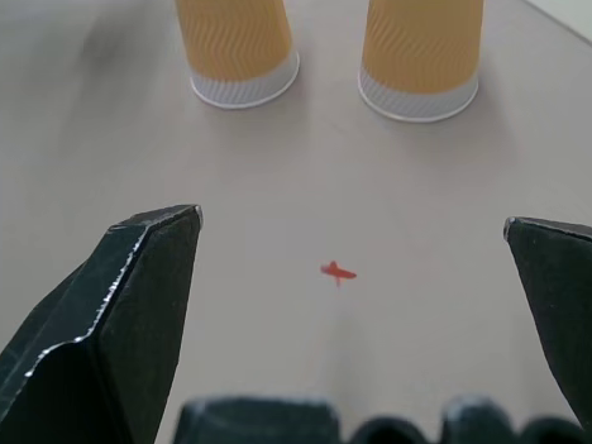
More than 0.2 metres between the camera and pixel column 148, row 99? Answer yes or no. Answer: Yes.
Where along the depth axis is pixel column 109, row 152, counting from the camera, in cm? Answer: Roughly 29 centimetres from the viewpoint.
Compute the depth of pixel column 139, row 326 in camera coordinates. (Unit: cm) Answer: About 7 centimetres.
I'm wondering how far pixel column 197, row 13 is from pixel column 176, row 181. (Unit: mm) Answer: The distance is about 89 millimetres.
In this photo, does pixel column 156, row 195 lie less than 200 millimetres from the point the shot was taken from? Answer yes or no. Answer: No.
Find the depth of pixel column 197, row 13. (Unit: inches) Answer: Maybe 10 inches.
